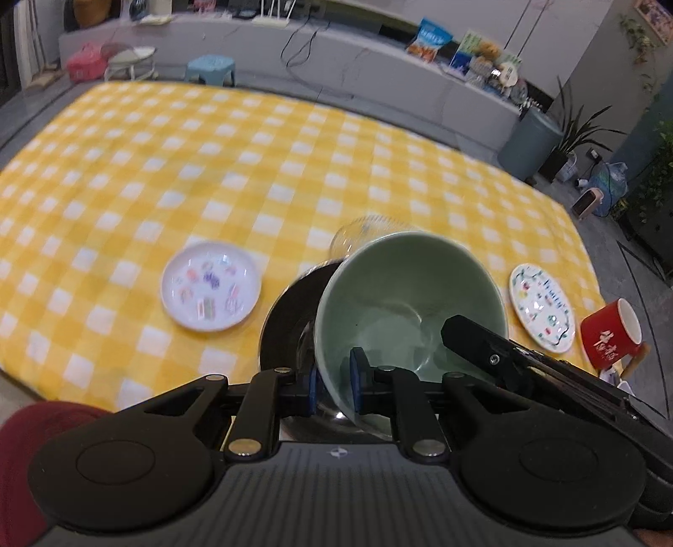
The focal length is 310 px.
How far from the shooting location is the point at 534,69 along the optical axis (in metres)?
1.298

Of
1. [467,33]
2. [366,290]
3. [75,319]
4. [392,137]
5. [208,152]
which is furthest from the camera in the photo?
[467,33]

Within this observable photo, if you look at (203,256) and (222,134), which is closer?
(203,256)

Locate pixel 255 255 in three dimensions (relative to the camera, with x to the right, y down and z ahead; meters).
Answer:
(-0.084, -0.026, 0.317)

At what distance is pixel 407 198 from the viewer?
43.3cm

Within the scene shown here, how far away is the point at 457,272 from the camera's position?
14.9 cm

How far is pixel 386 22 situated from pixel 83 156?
5.664 feet

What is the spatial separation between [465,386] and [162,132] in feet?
1.654

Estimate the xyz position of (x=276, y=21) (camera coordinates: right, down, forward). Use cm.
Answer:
(-32.0, -134.8, 120.0)

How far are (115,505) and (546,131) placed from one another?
182.6 cm

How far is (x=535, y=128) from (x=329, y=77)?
1.127 meters

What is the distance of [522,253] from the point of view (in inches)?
17.78

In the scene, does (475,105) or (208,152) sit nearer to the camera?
(208,152)

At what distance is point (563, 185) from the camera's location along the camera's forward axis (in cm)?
174.1

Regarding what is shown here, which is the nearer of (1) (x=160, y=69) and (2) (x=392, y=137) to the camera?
(2) (x=392, y=137)

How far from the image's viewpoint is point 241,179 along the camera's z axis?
14.60 inches

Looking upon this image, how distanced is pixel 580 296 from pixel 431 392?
539mm

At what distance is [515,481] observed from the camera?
4.2cm

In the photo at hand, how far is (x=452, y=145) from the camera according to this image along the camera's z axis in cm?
146.9

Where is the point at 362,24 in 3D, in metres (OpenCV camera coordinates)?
(0.142, -1.450, 1.336)

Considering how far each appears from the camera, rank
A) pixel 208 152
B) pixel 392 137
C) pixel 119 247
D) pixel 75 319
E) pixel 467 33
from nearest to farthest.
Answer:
pixel 75 319, pixel 119 247, pixel 208 152, pixel 392 137, pixel 467 33

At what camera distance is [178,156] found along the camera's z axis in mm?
368

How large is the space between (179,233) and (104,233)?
3.77 inches
